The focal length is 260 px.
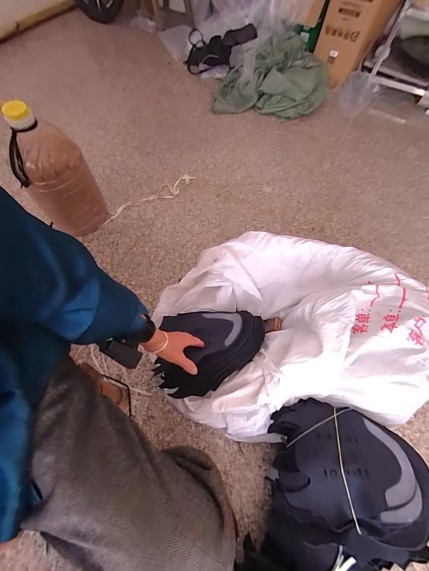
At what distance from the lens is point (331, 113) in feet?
4.116

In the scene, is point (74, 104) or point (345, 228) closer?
point (345, 228)

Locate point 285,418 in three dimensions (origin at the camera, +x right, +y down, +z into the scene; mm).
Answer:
(156, 293, 571)

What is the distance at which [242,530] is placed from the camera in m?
0.592

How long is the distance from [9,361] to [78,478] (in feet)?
0.479

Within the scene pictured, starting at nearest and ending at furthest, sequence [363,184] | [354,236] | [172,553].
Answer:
1. [172,553]
2. [354,236]
3. [363,184]

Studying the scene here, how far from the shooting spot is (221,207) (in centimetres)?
103.7

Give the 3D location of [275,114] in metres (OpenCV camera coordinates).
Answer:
(0.293, -0.827, 1.252)

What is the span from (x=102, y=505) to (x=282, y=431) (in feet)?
1.389

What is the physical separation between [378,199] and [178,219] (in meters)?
0.828

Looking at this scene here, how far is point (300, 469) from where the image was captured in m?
0.495

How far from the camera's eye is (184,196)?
106.1cm

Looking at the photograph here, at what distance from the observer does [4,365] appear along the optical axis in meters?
0.285

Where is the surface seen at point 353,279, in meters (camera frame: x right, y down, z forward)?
(0.345, -0.015, 0.644)

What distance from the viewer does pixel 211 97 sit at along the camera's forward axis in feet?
4.267

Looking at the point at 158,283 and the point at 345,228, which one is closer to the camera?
the point at 158,283

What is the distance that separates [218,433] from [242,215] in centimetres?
75.6

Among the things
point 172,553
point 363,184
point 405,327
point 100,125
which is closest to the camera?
point 172,553

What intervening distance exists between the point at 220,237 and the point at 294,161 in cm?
52.8

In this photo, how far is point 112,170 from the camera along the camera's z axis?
1125mm

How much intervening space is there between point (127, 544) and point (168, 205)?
992 millimetres

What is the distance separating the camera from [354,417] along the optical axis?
54.3cm

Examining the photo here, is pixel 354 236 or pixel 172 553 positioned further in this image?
pixel 354 236
